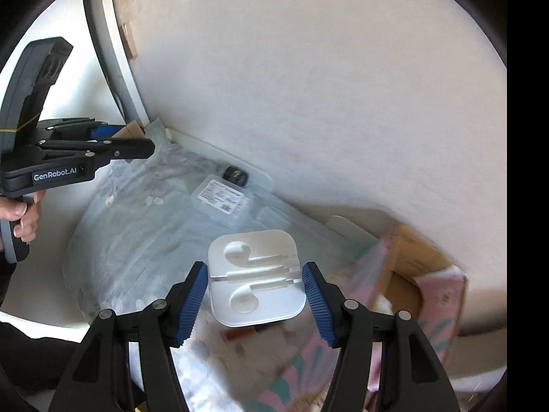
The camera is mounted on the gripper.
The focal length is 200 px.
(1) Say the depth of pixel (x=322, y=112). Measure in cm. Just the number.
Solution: 15.2
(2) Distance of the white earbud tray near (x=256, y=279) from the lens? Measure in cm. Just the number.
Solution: 10.3
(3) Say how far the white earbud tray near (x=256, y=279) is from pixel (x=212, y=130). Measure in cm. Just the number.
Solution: 23.7
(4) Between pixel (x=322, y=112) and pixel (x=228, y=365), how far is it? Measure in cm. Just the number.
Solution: 29.0
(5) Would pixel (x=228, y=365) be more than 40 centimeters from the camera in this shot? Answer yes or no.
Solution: no
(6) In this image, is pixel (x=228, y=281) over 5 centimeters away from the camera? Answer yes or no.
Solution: yes
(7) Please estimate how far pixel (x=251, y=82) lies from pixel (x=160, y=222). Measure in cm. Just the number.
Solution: 22.8
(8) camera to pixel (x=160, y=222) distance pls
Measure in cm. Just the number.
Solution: 27.1
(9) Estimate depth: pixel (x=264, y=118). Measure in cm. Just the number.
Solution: 19.7
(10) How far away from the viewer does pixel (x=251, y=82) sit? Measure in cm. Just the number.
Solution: 16.9
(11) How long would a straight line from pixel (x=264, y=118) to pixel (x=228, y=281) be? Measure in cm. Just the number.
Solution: 17.5
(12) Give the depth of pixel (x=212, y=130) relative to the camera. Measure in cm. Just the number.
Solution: 26.5
